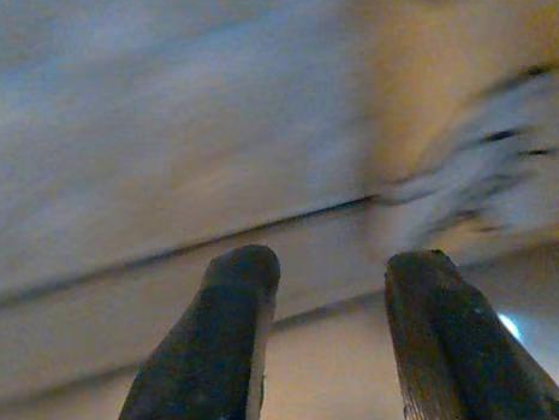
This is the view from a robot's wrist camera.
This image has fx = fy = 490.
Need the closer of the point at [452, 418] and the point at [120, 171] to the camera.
point at [452, 418]
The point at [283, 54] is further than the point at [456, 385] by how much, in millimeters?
110
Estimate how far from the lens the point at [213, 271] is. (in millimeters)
89
